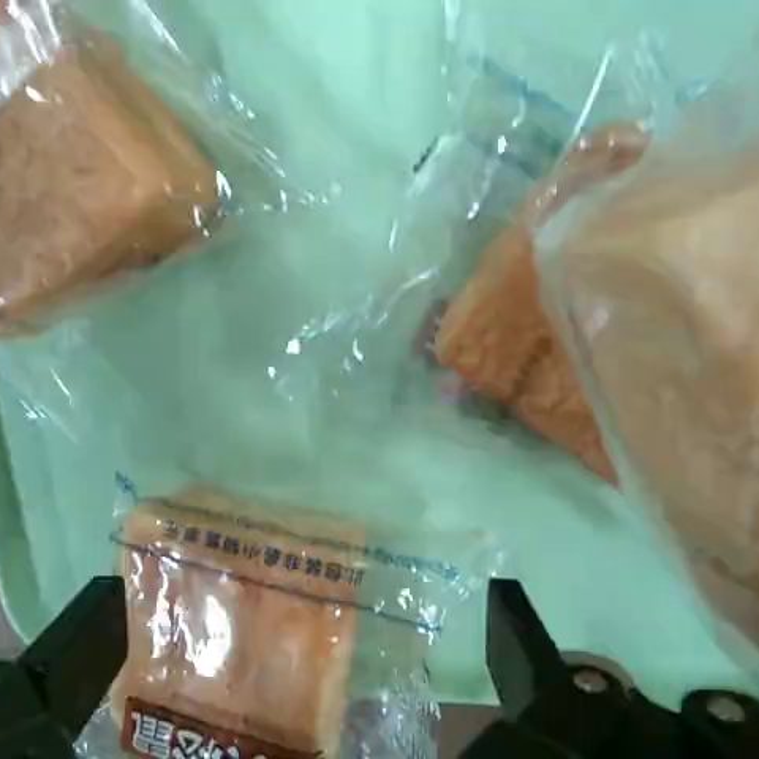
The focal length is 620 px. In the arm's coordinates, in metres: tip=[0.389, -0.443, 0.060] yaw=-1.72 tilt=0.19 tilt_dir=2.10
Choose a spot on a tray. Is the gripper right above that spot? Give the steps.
Tray: at (609, 596)
Spot straight below the gripper: (331, 532)
Offset right in the image ≈ 0.090 m
Offset up in the image ≈ -0.033 m
Image right, in the arm's axes = (cos(yaw), sin(yaw)) = (cos(-1.72), sin(-1.72)) = (-0.149, -0.989)
Image up, in the arm's axes = (-sin(yaw), cos(yaw)) = (0.989, -0.149)
Move = offset right × image right + offset up × image up = 0.090 × (-0.149, -0.989) + (-0.033) × (0.989, -0.149) = (-0.046, -0.084) m
Goal = tip + move = (0.389, -0.443) + (-0.046, -0.084) = (0.343, -0.527) m
Length of the move = √((-0.046)² + (-0.084)²) = 0.096 m
Lined up (within 0.02 m)? 0.096 ≥ 0.02, so no
